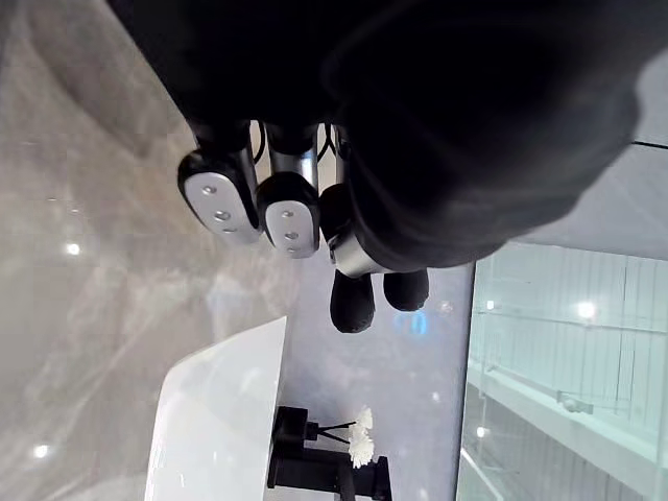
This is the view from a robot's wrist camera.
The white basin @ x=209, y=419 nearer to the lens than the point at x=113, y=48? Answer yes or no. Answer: no
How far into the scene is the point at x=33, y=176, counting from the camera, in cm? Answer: approx. 6.2 cm
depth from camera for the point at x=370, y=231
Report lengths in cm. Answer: approx. 7.8 cm
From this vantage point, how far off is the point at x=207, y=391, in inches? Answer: approx. 7.1 in
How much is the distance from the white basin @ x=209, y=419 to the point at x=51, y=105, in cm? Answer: approx. 18.1 cm
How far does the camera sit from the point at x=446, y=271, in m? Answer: approx. 0.597 m
